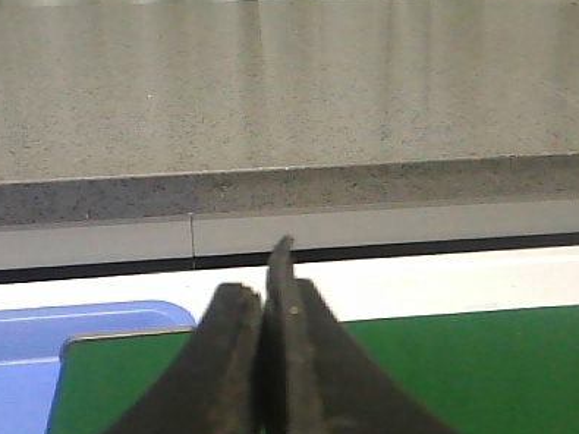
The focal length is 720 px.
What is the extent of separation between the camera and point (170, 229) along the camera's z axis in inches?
23.78

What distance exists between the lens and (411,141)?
62.3 centimetres

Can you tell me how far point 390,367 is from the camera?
0.421m

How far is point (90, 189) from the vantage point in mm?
575

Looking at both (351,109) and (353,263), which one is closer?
(353,263)

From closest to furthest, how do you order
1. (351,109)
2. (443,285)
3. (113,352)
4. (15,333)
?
(113,352) → (15,333) → (443,285) → (351,109)

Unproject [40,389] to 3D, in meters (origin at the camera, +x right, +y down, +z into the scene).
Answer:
(-0.168, 0.116, 0.495)

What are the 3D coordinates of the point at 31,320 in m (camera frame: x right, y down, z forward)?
(-0.181, 0.072, 0.510)

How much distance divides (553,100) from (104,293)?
0.464 m

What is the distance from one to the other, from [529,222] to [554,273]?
48 millimetres

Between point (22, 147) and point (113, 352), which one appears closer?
point (113, 352)

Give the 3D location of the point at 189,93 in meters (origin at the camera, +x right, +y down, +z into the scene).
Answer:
(-0.103, -0.128, 0.737)

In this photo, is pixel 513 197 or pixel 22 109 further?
pixel 22 109

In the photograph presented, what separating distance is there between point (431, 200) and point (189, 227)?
0.205m

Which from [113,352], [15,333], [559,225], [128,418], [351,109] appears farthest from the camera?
[351,109]

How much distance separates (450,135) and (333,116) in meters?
0.110

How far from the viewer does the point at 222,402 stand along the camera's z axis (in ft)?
0.253

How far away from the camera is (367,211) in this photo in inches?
24.17

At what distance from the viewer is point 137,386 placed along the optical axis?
0.396 metres

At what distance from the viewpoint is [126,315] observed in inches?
20.35

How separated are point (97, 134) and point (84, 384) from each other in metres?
0.308

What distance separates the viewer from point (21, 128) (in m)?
0.658

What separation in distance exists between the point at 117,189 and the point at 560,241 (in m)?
0.392
